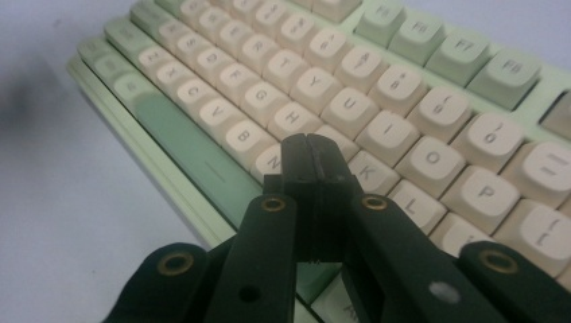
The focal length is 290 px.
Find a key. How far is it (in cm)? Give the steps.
Location: (404, 101)
Edge pixels: (383, 106), (414, 71)
Size in the image = √((414 − 383)² + (106 − 71)²) = 47 px
Physical size ≈ 1.8 cm
Distance from the camera = focal length × physical size ÷ size in the image = 290 × 1.8 ÷ 47 = 11.1 cm
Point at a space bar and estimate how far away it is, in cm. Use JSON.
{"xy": [182, 135], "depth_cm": 12.7}
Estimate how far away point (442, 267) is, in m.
0.053
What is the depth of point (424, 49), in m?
0.119
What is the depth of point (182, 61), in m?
0.154
